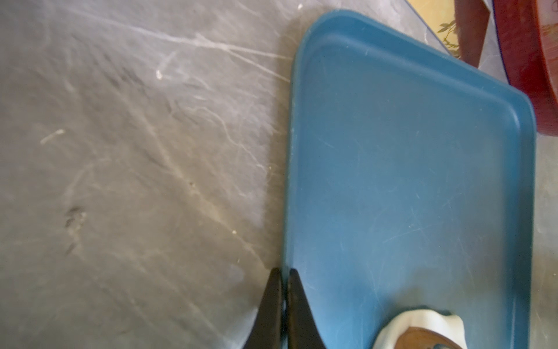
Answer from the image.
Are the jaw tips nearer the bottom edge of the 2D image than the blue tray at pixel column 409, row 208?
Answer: yes
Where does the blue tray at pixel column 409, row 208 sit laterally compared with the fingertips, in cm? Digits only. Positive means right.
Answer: +8.9
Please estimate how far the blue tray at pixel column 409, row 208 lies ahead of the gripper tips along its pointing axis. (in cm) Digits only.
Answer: 4.6
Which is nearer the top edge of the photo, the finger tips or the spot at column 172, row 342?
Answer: the finger tips
